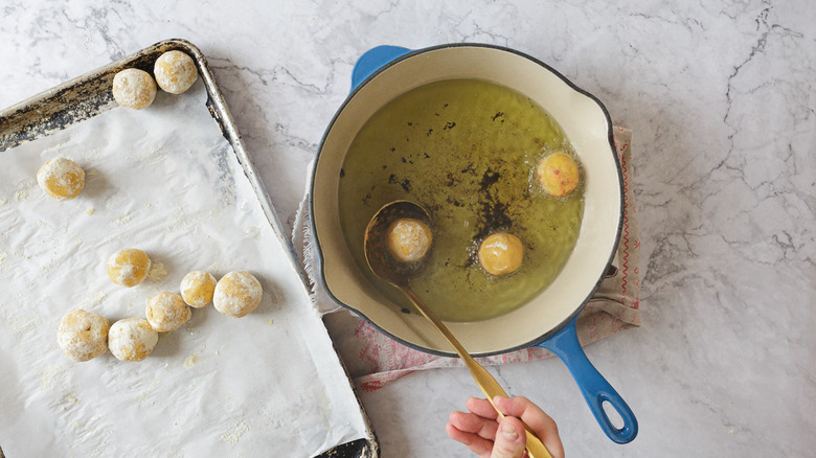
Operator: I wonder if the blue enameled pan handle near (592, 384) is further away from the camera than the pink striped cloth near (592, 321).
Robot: nope
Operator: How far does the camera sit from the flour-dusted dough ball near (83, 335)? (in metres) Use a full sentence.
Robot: The distance between the lens and the flour-dusted dough ball near (83, 335) is 0.685 metres.
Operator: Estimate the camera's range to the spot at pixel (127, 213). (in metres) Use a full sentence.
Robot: The depth of the spot at pixel (127, 213) is 0.718 metres.
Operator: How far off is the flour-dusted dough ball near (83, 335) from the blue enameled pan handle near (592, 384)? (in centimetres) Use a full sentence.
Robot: The blue enameled pan handle near (592, 384) and the flour-dusted dough ball near (83, 335) are 47.2 centimetres apart.
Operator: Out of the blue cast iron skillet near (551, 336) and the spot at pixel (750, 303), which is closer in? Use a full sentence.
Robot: Of the two, the blue cast iron skillet near (551, 336) and the spot at pixel (750, 303), the one nearest the camera is the blue cast iron skillet near (551, 336).
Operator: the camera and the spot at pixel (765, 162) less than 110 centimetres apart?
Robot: yep
